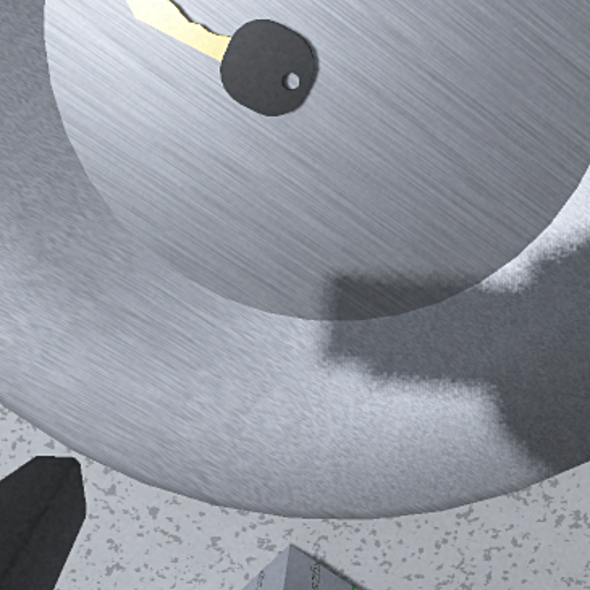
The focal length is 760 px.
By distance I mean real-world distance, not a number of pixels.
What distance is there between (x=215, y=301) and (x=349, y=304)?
0.03 m

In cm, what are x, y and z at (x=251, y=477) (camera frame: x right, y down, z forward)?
(-1.1, 4.7, 20.0)

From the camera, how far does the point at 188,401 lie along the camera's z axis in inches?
7.84

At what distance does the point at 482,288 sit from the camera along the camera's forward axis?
0.619ft

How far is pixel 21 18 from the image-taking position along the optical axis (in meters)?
0.17

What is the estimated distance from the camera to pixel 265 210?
0.611ft

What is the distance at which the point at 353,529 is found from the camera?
0.23 meters

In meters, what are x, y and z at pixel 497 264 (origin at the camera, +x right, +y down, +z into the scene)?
(0.050, -0.008, 0.186)

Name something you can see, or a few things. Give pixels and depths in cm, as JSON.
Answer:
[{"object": "plate", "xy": [432, 172], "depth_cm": 17.8}, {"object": "key", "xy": [241, 55], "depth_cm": 16.8}]

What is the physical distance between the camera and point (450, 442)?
0.636 feet

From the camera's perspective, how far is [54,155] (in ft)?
0.60

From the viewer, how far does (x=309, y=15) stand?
166mm

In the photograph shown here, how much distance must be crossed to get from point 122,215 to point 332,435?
0.08 m

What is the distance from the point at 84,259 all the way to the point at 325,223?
0.196ft
